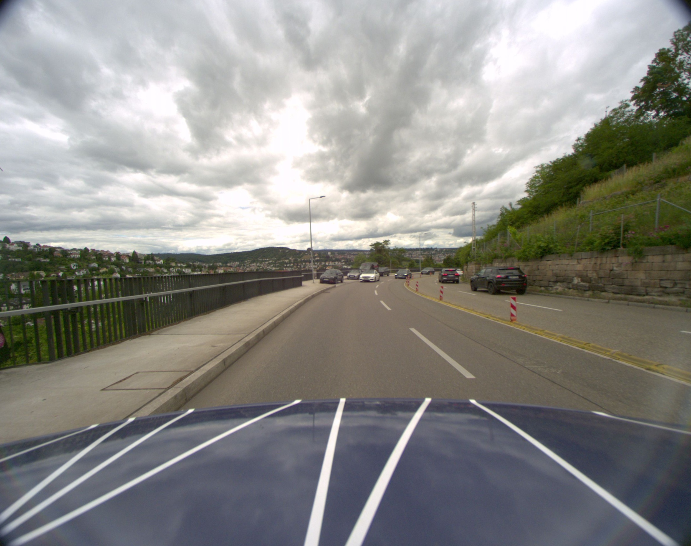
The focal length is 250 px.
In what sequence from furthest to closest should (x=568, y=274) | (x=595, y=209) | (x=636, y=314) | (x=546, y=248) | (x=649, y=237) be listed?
(x=595, y=209) → (x=546, y=248) → (x=568, y=274) → (x=649, y=237) → (x=636, y=314)

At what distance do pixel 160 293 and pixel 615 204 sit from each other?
2233cm

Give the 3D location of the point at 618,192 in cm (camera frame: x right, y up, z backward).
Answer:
(1694, 503, -1587)

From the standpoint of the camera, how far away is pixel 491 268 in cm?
2116

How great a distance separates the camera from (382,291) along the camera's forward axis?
18751 millimetres

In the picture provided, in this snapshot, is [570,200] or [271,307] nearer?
[271,307]

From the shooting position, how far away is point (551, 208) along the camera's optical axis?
2519 centimetres

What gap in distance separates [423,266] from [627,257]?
2621 inches

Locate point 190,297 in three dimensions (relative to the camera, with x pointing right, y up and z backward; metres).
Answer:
(-4.63, -0.74, -7.44)

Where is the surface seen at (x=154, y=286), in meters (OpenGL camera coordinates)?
(-4.72, -0.33, -6.18)

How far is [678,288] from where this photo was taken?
27.7ft

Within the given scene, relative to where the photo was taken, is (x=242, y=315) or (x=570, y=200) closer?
(x=242, y=315)

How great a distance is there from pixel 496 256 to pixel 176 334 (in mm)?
21621

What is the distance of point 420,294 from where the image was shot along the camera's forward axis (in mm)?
16399

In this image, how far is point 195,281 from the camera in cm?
783

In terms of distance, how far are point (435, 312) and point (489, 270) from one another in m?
15.1

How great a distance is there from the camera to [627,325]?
703 centimetres

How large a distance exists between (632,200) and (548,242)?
4.85 m

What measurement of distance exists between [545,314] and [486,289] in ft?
22.5

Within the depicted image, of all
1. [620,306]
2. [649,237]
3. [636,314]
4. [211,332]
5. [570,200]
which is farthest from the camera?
[570,200]

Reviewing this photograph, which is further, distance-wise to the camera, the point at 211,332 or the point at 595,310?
the point at 595,310

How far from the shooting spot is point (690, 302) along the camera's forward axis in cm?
810

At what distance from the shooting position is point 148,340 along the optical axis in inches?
223
